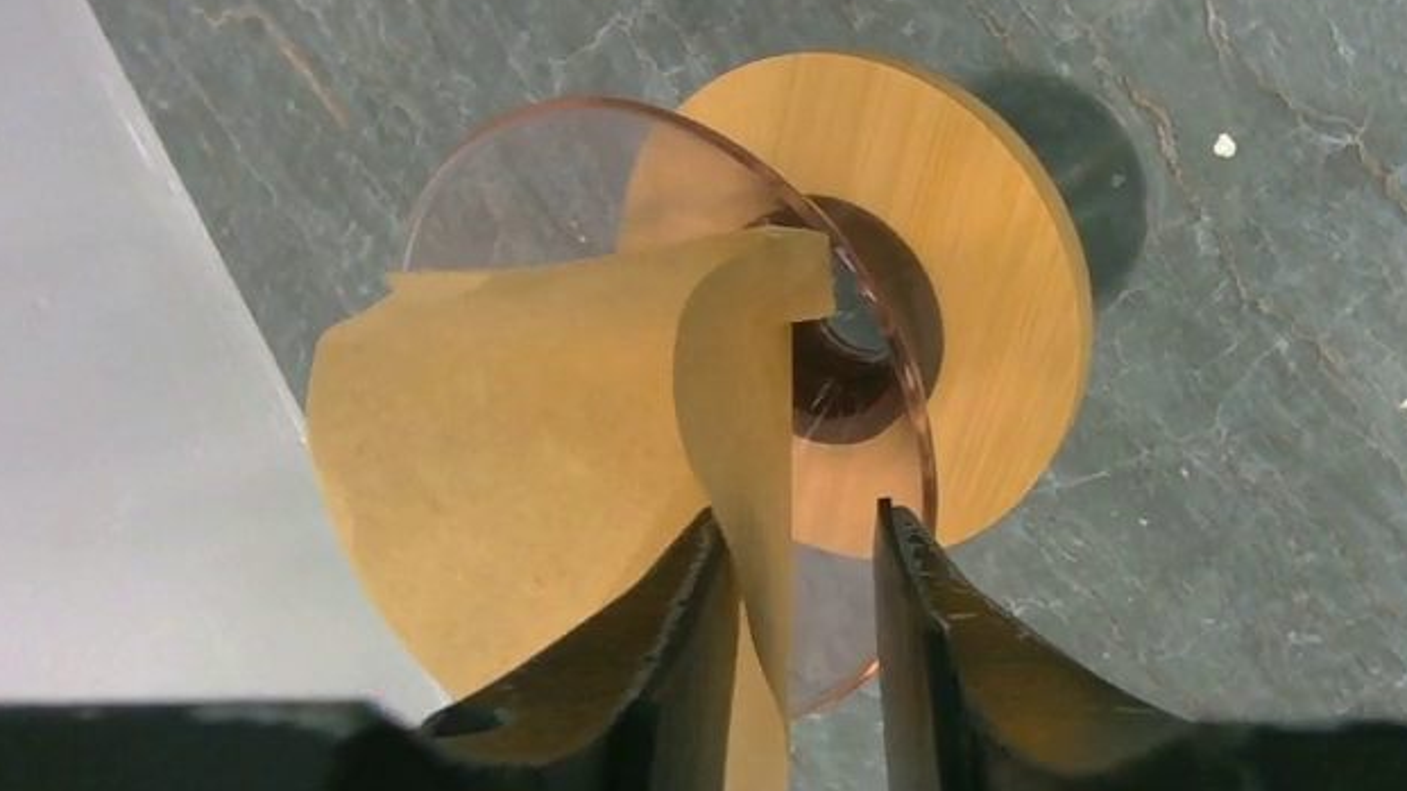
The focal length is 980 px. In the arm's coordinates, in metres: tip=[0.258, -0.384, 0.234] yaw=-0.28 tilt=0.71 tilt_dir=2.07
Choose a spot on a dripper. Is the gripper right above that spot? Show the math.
Dripper: at (973, 264)
Going straight down, the gripper lands at: (993, 370)
Error right in the image ~ -0.006 m
Error up in the image ~ 0.022 m
Image right, in the arm's axes = (cos(yaw), sin(yaw)) = (cos(-0.28), sin(-0.28)) = (0.961, -0.276)
Image up, in the arm's axes = (-sin(yaw), cos(yaw)) = (0.276, 0.961)
Move = error right * image right + error up * image up = -0.006 * (0.961, -0.276) + 0.022 * (0.276, 0.961) = (0.000, 0.023) m
Goal = tip + move = (0.258, -0.384) + (0.000, 0.023) = (0.258, -0.361) m
Distance to move = sqrt(0.000**2 + 0.023**2) = 0.023 m
Lined up (within 0.02 m)? 0.023 >= 0.02, so no
